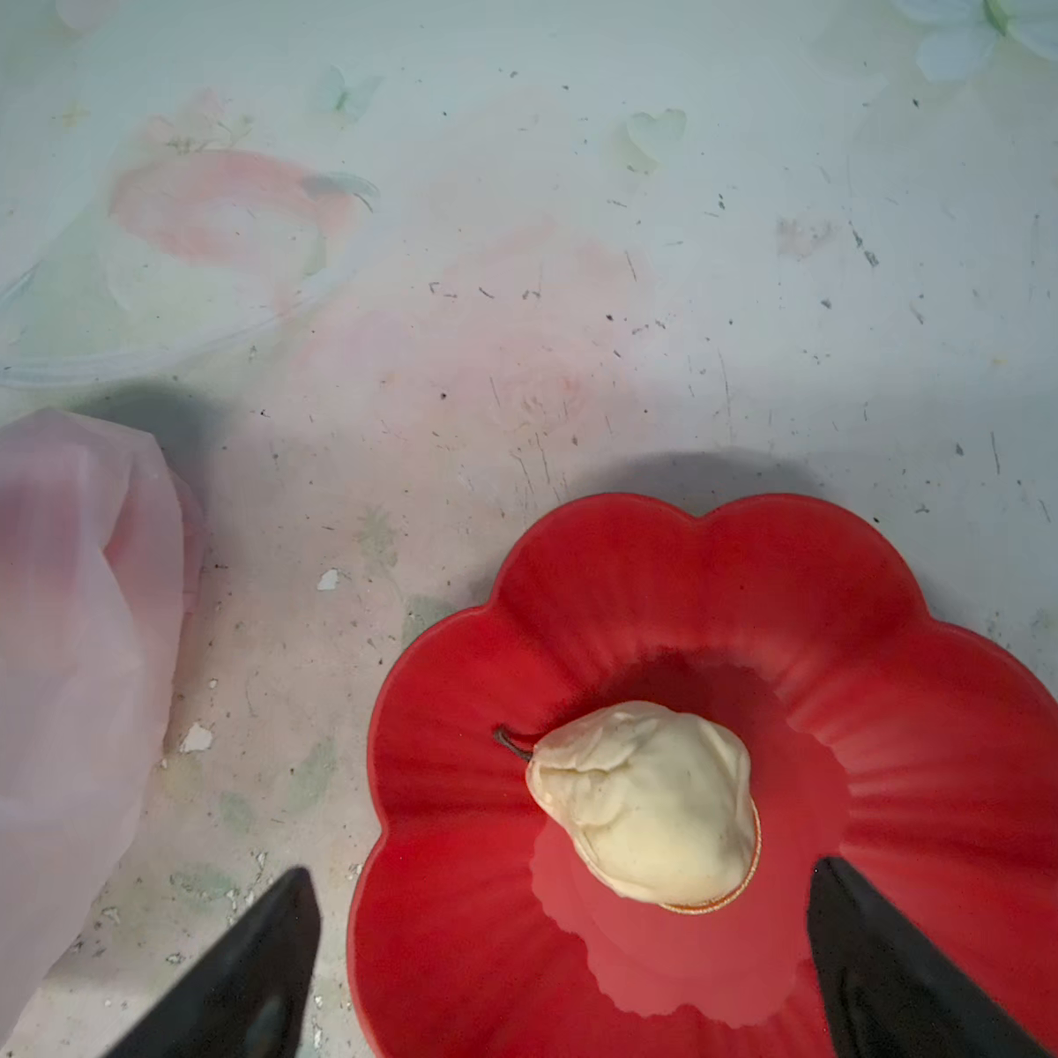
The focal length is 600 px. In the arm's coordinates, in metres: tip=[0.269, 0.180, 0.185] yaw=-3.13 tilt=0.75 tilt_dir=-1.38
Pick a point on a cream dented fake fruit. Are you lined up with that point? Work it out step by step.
Cream dented fake fruit: pixel (639, 777)
Spot straight below the gripper: (606, 805)
Error right in the picture ≈ 0.012 m
Error up in the picture ≈ 0.009 m
Picture right, in the arm's axes = (cos(yaw), sin(yaw)) = (cos(-3.13), sin(-3.13)) = (-1.000, -0.012)
Picture up, in the arm's axes = (-sin(yaw), cos(yaw)) = (0.012, -1.000)
Move = error right × picture right + error up × picture up = 0.012 × (-1.000, -0.012) + 0.009 × (0.012, -1.000) = (-0.012, -0.009) m
New position = tip + move = (0.269, 0.180) + (-0.012, -0.009) = (0.257, 0.171) m
Length of the move = √((-0.012)² + (-0.009)²) = 0.015 m
Lined up (within 0.02 m)? 0.015 < 0.02, so yes
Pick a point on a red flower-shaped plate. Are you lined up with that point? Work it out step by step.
Red flower-shaped plate: pixel (750, 614)
Spot straight below the gripper: (606, 805)
Error right in the picture ≈ 0.060 m
Error up in the picture ≈ 0.066 m
Picture right, in the arm's axes = (cos(yaw), sin(yaw)) = (cos(-3.13), sin(-3.13)) = (-1.000, -0.012)
Picture up, in the arm's axes = (-sin(yaw), cos(yaw)) = (0.012, -1.000)
Move = error right × picture right + error up × picture up = 0.060 × (-1.000, -0.012) + 0.066 × (0.012, -1.000) = (-0.059, -0.067) m
New position = tip + move = (0.269, 0.180) + (-0.059, -0.067) = (0.210, 0.113) m
Length of the move = √((-0.059)² + (-0.067)²) = 0.089 m
Lined up (within 0.02 m)? 0.089 ≥ 0.02, so no
